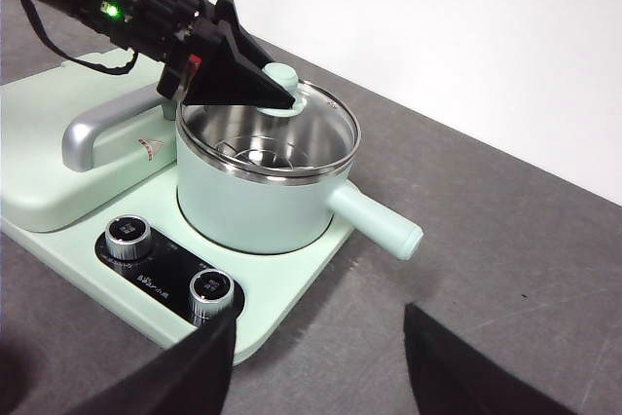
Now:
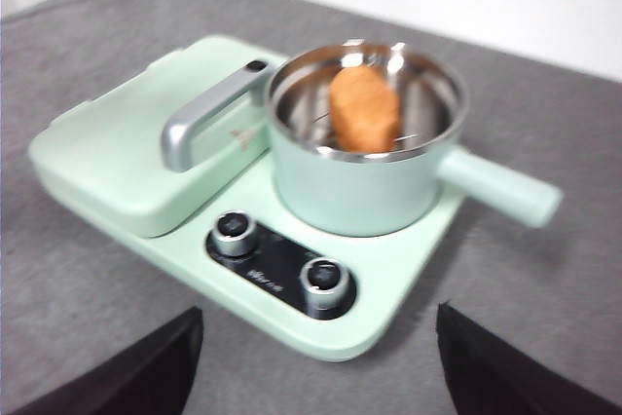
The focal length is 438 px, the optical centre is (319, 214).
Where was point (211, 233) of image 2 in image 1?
[104, 235]
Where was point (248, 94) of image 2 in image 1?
[161, 107]
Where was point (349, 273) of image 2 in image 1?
[238, 286]
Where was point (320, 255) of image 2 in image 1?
[211, 267]
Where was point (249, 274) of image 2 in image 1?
[138, 278]
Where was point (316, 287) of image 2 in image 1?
[204, 297]
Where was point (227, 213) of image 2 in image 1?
[123, 217]
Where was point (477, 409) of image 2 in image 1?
on the gripper
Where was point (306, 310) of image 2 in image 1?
[190, 318]
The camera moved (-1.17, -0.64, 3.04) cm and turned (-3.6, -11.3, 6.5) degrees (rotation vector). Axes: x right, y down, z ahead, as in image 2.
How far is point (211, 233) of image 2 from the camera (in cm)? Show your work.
Same point in image 1: (104, 235)
Lens distortion: small
Without the rotation = (104, 235) rotated by (3.6, 11.3, -6.5) degrees = (205, 225)
Disparity in y = 225 - 233 = -8 px, too small to triangulate
Estimated depth ≈ 35.2 cm
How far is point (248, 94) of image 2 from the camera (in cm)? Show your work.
Same point in image 1: (161, 107)
Lens distortion: small
Without the rotation = (161, 107) rotated by (3.6, 11.3, -6.5) degrees = (239, 97)
Disparity in x = 239 - 248 = -9 px, too small to triangulate
Estimated depth ≈ 41.0 cm
